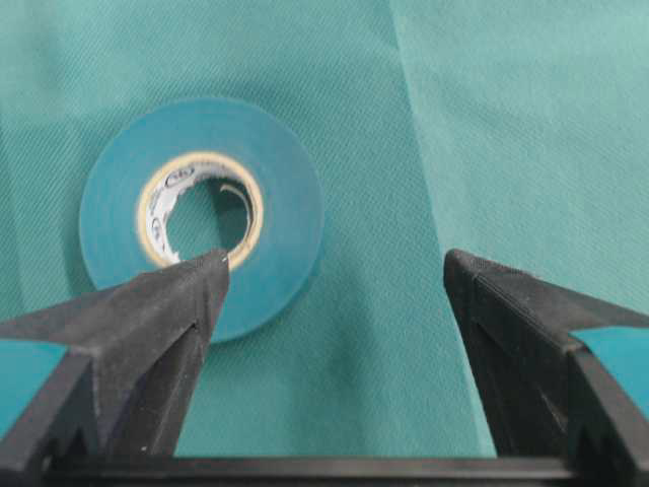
Estimate the true distance between the surface at (307, 374) and the surface at (530, 290). (in m)
Answer: 0.088 metres
Give me the range from the camera to the surface at (307, 374). (in m)
Answer: The camera is 0.195 metres from the surface at (307, 374).
the surface at (314, 444) or the surface at (530, 290) nearer to camera
Answer: The surface at (530, 290) is in front.
Please determine how far apart the surface at (418, 45) and the surface at (407, 322) are. (in m)
Answer: I get 0.090 metres.
How far is the surface at (418, 45) from me, looking through this camera in m?
Answer: Roughly 0.211 metres from the viewpoint.
So is the surface at (407, 322) further from the camera than 0.5 metres, would you say? Return a boolean.
Answer: False
Can you tell if the surface at (561, 31) is more than 0.1 metres away from the camera? Return a boolean.
Answer: True
